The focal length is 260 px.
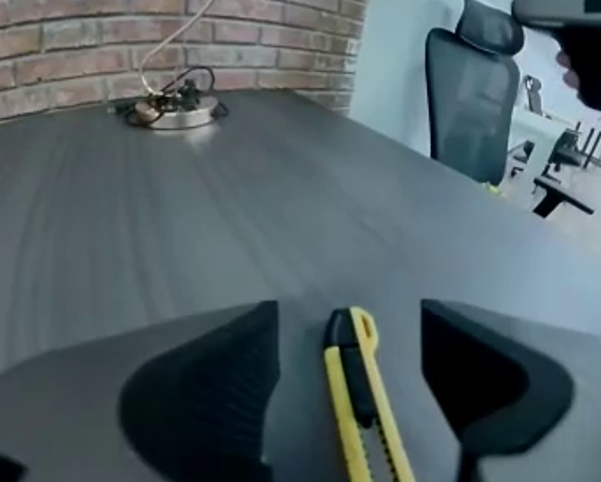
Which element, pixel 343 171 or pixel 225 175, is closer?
pixel 225 175

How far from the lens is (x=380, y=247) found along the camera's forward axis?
0.769 ft

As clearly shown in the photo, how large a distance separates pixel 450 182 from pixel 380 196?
135 mm

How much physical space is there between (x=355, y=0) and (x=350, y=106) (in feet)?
1.171

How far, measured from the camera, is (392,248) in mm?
233

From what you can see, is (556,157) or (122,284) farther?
(556,157)

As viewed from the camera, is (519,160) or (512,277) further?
(519,160)

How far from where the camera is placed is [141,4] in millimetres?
375

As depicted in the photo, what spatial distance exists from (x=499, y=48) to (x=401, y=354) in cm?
93.4

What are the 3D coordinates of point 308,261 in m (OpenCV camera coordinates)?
(0.006, 0.016, 0.219)

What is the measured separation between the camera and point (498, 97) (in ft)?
2.070

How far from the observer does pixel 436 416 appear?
0.131 m

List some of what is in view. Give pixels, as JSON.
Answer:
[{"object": "utility knife", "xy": [371, 463]}]

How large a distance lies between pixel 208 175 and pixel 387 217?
210 millimetres

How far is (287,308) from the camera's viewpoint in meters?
0.185

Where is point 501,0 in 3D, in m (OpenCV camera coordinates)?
(1.168, -1.391, 0.860)

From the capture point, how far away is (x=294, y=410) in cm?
13.8

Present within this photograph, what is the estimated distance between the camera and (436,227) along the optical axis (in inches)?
10.17
